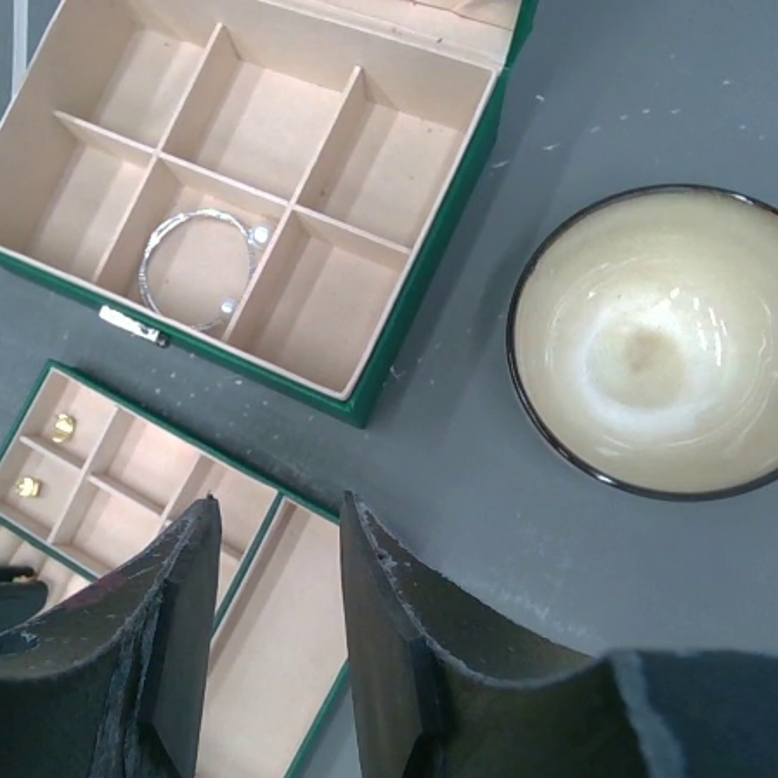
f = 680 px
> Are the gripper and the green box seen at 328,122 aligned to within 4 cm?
no
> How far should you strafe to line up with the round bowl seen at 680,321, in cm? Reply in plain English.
About 18 cm right, I think.
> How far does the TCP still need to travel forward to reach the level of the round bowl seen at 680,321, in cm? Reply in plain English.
Still 16 cm.
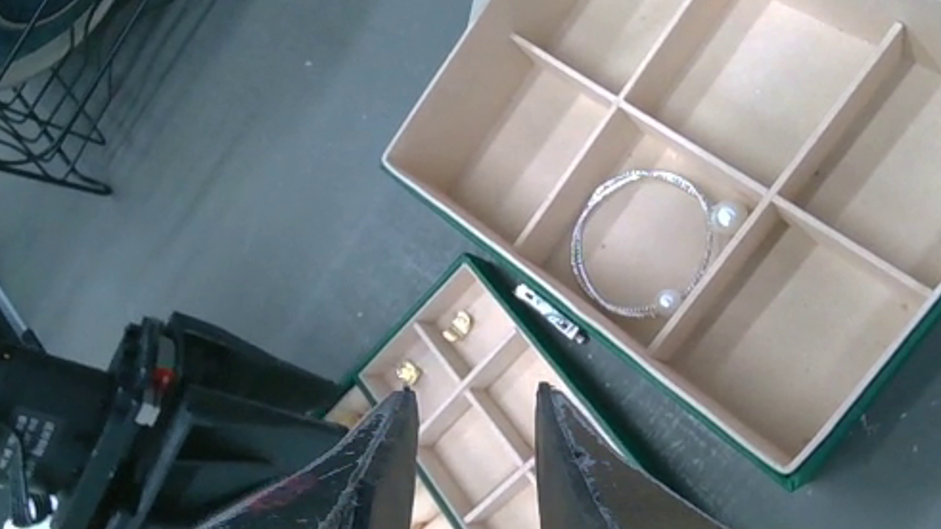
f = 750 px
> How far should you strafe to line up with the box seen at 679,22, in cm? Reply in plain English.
About 8 cm right, I think.
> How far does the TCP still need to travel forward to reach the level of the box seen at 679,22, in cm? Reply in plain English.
Still 22 cm.
